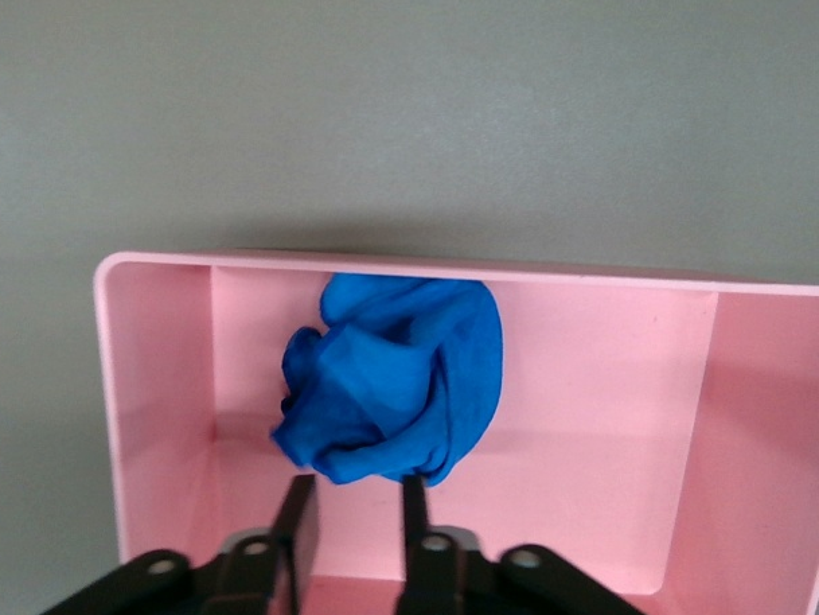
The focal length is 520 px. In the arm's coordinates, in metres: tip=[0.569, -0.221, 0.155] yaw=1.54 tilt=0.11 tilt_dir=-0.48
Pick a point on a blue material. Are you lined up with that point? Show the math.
Blue material: pixel (393, 399)
Spot straight below the gripper: (380, 376)
Gap right in the picture ≈ 0.007 m
Gap up in the picture ≈ -0.013 m
Picture right, in the arm's axes = (cos(yaw), sin(yaw)) = (cos(1.54), sin(1.54)) = (0.031, 1.000)
Picture up, in the arm's axes = (-sin(yaw), cos(yaw)) = (-1.000, 0.031)
Move = gap right * picture right + gap up * picture up = 0.007 * (0.031, 1.000) + (-0.013) * (-1.000, 0.031) = (0.013, 0.007) m
Target = tip + move = (0.569, -0.221) + (0.013, 0.007) = (0.582, -0.214) m
Distance to move = sqrt(0.013^2 + 0.007^2) = 0.015 m
Lined up (within 0.02 m)? 0.015 < 0.02, so yes
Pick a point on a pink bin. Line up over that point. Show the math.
Pink bin: pixel (647, 450)
Spot straight below the gripper: (380, 376)
Gap right in the picture ≈ 0.169 m
Gap up in the picture ≈ -0.064 m
Picture right, in the arm's axes = (cos(yaw), sin(yaw)) = (cos(1.54), sin(1.54)) = (0.031, 1.000)
Picture up, in the arm's axes = (-sin(yaw), cos(yaw)) = (-1.000, 0.031)
Move = gap right * picture right + gap up * picture up = 0.169 * (0.031, 1.000) + (-0.064) * (-1.000, 0.031) = (0.069, 0.167) m
Target = tip + move = (0.569, -0.221) + (0.069, 0.167) = (0.638, -0.054) m
Distance to move = sqrt(0.069^2 + 0.167^2) = 0.181 m
Lined up before the move (within 0.02 m)? 0.181 >= 0.02, so no
